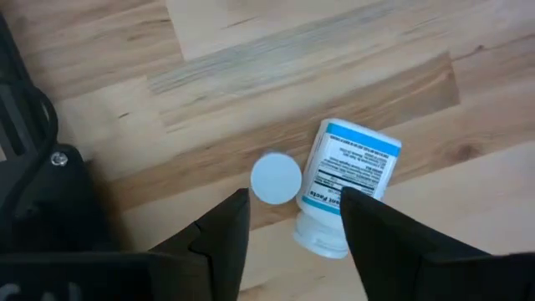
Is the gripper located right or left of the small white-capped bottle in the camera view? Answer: left
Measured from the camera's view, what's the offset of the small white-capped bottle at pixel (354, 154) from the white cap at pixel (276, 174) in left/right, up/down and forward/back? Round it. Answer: right by 5 centimeters, up by 1 centimeter, forward by 2 centimeters
